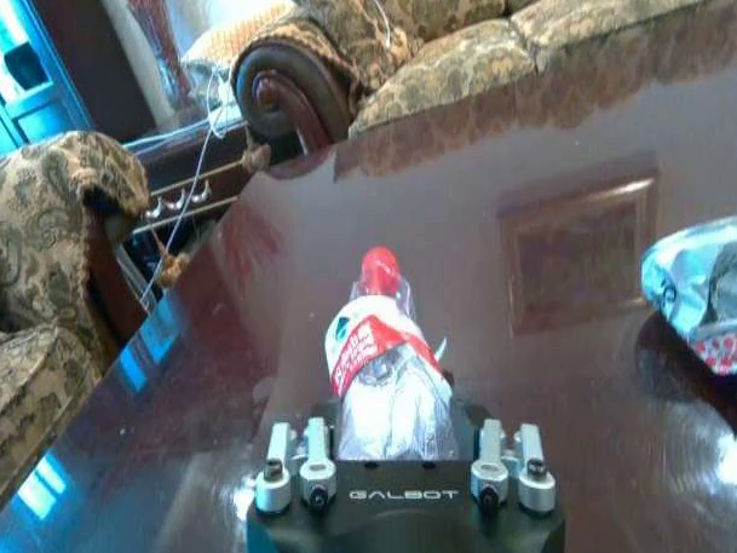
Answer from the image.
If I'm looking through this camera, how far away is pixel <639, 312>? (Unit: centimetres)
23.7
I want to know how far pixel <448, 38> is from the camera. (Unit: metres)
1.371
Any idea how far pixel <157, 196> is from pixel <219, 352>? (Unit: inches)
49.7
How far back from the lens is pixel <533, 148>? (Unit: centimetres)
45.7
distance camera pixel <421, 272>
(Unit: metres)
0.345
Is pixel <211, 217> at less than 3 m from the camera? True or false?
True
